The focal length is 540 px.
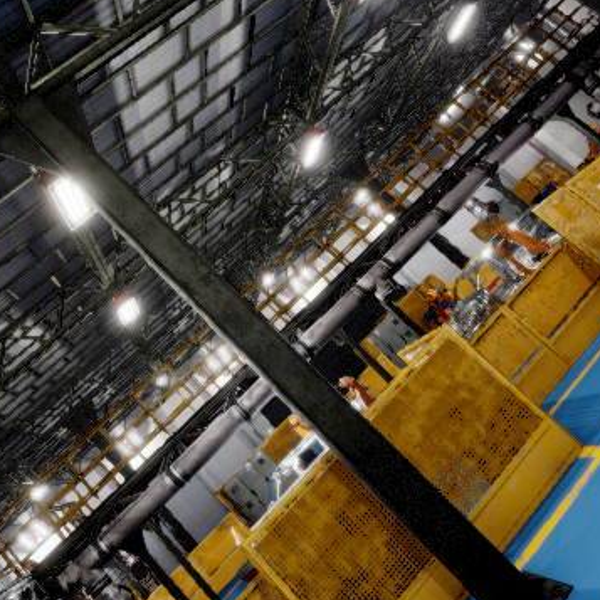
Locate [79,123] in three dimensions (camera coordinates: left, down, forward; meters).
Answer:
(2.88, -2.30, 6.57)

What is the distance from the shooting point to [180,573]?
58.4 feet

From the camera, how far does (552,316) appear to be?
10.4 meters

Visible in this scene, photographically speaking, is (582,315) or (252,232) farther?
(252,232)

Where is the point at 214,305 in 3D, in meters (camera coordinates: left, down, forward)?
(1.00, 0.05, 5.99)

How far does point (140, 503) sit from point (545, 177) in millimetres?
23089

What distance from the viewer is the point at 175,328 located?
88.5ft

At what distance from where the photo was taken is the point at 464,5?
18696 mm

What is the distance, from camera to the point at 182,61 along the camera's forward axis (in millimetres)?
10475

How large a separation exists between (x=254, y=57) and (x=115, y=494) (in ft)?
34.8

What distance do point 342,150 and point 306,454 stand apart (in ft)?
44.3

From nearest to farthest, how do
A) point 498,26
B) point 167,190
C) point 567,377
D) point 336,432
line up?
1. point 336,432
2. point 567,377
3. point 167,190
4. point 498,26

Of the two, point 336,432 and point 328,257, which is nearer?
point 336,432

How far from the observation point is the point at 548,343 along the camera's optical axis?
10215 mm

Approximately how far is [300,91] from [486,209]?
304 inches

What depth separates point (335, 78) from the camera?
18.1 m

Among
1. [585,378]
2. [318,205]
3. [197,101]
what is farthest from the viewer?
[318,205]

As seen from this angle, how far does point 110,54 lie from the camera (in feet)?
22.9

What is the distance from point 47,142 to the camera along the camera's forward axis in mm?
6216

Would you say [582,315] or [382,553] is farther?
[582,315]

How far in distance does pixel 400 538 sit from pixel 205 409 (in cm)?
633

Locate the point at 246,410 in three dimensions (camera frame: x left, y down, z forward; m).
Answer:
(1.25, 2.41, 11.81)

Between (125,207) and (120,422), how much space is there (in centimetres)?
3089
